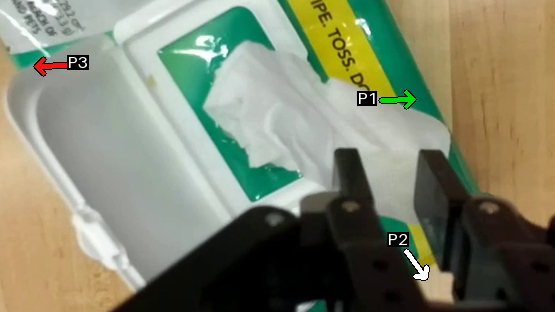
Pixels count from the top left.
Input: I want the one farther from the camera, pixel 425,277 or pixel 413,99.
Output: Pixel 425,277.
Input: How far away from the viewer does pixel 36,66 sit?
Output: 170 mm.
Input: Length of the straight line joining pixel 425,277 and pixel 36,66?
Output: 225 mm.
